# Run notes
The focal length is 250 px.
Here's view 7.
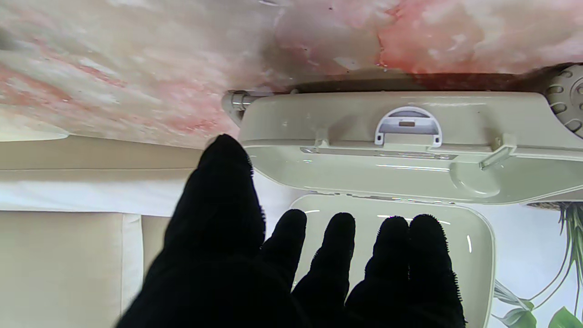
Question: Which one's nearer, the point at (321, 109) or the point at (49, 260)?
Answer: The point at (321, 109)

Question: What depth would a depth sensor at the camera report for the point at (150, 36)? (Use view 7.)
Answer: About 189 millimetres

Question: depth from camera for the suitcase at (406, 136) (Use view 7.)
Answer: About 156 millimetres

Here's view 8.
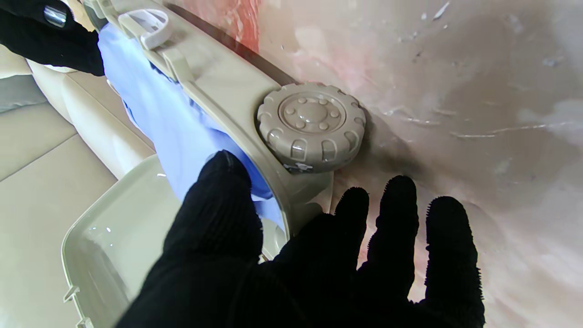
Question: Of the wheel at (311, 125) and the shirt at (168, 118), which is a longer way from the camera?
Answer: The shirt

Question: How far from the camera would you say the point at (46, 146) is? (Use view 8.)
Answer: About 482 millimetres

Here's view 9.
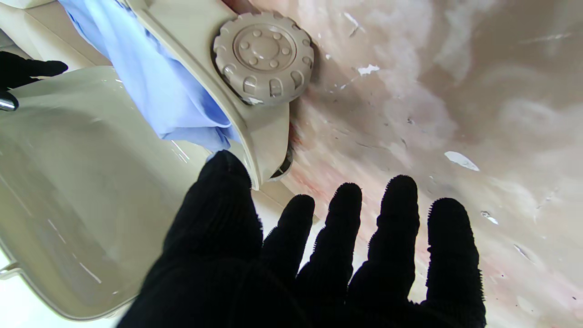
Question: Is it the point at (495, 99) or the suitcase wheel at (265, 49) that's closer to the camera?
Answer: The point at (495, 99)

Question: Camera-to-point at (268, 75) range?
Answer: About 136 millimetres

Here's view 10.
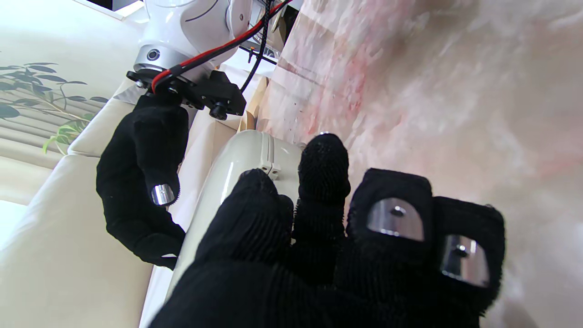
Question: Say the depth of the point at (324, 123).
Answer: About 311 millimetres

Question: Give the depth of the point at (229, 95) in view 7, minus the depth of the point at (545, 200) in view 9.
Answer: 132 millimetres

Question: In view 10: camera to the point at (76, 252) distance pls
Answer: About 421 millimetres

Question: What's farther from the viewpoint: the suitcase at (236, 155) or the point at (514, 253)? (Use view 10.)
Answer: The suitcase at (236, 155)

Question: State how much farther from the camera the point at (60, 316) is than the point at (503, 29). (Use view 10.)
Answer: About 228 millimetres

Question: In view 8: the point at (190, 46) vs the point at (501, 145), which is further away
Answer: The point at (190, 46)

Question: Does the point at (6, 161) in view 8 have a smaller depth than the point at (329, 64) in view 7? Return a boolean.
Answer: False

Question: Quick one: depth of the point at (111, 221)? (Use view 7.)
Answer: About 444 millimetres

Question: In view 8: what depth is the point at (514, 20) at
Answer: About 77 millimetres

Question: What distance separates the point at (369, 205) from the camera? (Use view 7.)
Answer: About 365 millimetres

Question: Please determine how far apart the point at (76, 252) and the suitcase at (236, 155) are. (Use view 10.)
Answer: About 416 millimetres

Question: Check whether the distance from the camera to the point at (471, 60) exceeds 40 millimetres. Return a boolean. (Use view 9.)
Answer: True

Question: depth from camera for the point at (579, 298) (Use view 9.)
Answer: About 138 millimetres

